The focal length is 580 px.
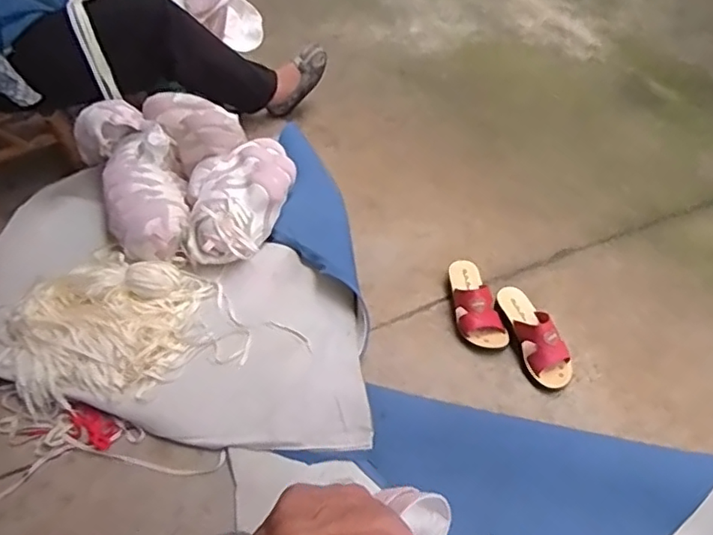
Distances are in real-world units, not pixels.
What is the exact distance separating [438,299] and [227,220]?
1.479ft

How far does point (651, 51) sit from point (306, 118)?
1231 millimetres

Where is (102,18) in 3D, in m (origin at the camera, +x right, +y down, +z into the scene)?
(-0.518, -0.507, 1.314)

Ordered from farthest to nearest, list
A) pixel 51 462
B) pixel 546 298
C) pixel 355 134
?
pixel 355 134 > pixel 546 298 > pixel 51 462

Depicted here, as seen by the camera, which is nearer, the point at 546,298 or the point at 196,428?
the point at 196,428

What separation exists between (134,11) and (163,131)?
0.246 meters

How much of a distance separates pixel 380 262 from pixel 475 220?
0.275 m

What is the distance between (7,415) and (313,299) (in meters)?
0.568

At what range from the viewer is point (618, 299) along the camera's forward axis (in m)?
1.176

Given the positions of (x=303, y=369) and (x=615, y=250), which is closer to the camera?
(x=303, y=369)

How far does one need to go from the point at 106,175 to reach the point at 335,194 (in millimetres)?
482

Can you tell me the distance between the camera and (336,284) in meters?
1.184

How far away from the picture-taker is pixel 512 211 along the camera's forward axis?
1.373 metres

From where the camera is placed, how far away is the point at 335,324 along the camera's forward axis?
3.696 feet

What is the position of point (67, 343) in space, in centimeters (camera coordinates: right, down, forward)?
(-51.4, 13.9, 108.4)

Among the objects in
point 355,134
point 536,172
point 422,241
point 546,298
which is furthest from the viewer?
point 355,134

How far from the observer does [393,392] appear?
99.7cm

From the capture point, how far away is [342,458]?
960 millimetres

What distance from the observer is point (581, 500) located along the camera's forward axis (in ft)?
2.849

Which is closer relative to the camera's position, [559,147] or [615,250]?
[615,250]

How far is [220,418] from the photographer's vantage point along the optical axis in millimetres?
1027

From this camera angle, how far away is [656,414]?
97.7 cm

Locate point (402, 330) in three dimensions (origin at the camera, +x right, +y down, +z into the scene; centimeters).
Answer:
(9.1, 12.5, 113.2)
